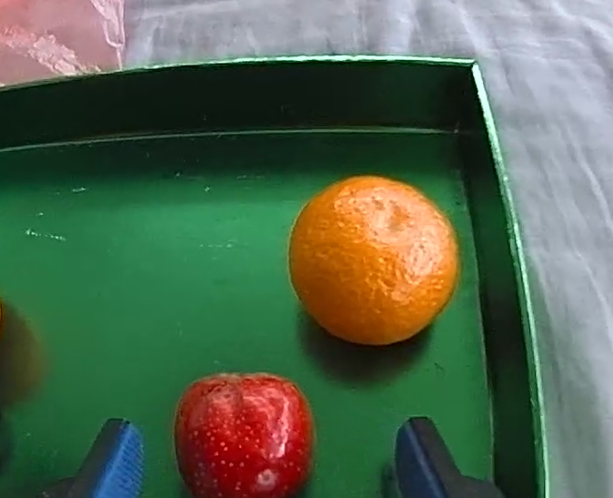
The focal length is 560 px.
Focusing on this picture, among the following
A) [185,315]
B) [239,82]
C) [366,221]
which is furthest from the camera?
[239,82]

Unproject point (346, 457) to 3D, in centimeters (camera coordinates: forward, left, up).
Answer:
(14.2, -1.1, -5.5)

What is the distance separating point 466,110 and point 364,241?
0.078 meters

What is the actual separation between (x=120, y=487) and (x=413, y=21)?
21.2 centimetres

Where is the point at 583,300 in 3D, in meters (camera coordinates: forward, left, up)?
(0.155, -0.084, -0.015)

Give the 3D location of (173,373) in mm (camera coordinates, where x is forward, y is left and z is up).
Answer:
(157, 39, -36)

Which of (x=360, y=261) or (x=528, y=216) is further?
(x=528, y=216)

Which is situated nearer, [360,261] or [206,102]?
[360,261]

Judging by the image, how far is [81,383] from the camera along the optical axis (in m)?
0.156

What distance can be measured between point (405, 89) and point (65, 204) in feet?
0.422

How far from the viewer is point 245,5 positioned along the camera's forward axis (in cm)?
24.4

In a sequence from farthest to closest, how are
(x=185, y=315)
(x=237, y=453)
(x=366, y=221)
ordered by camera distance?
(x=185, y=315), (x=366, y=221), (x=237, y=453)

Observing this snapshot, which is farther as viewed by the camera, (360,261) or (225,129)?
(225,129)

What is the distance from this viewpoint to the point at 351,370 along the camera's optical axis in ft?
0.506

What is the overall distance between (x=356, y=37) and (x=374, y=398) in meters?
0.149

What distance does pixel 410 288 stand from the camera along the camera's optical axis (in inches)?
5.29

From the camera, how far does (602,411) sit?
13.6 centimetres

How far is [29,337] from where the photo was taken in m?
0.165

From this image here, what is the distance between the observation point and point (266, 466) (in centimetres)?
11.7

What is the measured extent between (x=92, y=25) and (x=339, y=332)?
0.603 ft

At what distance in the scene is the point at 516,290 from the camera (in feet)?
0.438

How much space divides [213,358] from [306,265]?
0.137ft

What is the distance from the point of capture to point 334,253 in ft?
0.451
